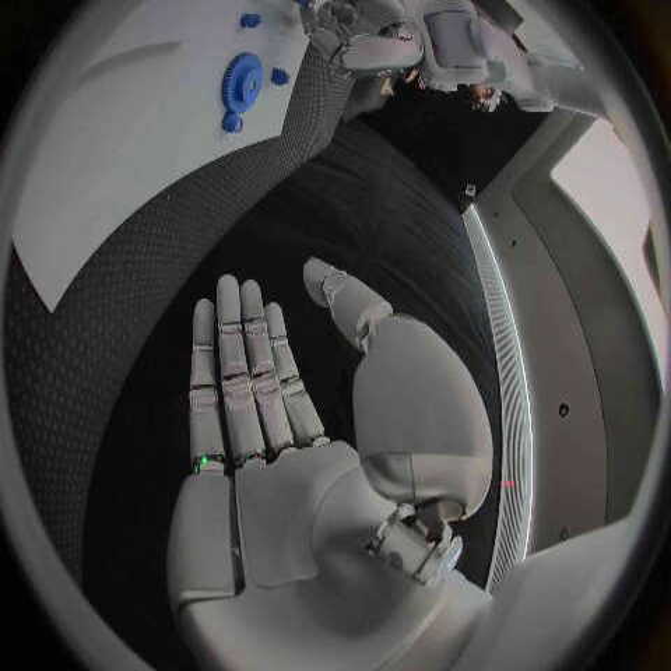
Work out whether pixel (238, 137) or pixel (256, 186) is the more distant one.
Answer: pixel (256, 186)
Work out whether pixel (217, 176) or pixel (203, 175) is the more distant one.
Answer: pixel (217, 176)
Work out whether pixel (197, 196) or pixel (323, 137) is the more distant one.
Answer: pixel (323, 137)
